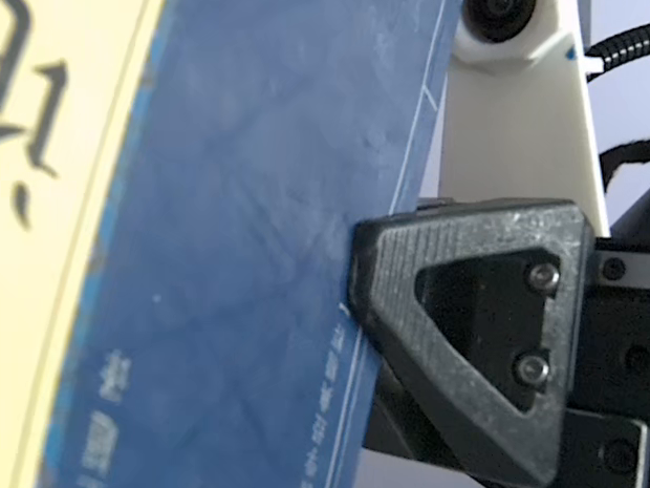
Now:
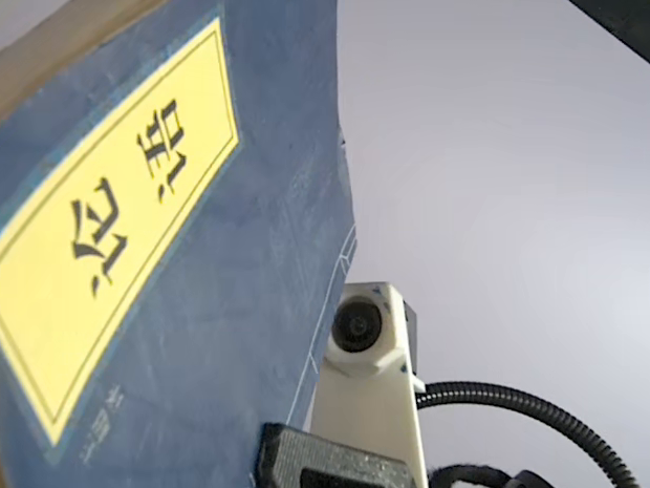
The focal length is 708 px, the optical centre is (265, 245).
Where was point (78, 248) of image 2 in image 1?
moved
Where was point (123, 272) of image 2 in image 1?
moved
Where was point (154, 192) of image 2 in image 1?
moved
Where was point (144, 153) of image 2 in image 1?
moved
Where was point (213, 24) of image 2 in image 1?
out of view
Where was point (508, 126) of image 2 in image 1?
out of view
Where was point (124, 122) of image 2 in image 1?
moved
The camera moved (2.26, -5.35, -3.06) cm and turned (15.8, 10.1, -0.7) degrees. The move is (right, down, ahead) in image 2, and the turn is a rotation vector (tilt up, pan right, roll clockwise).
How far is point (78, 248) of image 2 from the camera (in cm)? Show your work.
In image 1: it moved, so can't triangulate
Depth by eye ~ 11.1 cm
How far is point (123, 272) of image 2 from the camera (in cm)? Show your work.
In image 1: it moved, so can't triangulate
Depth by eye ~ 12.4 cm
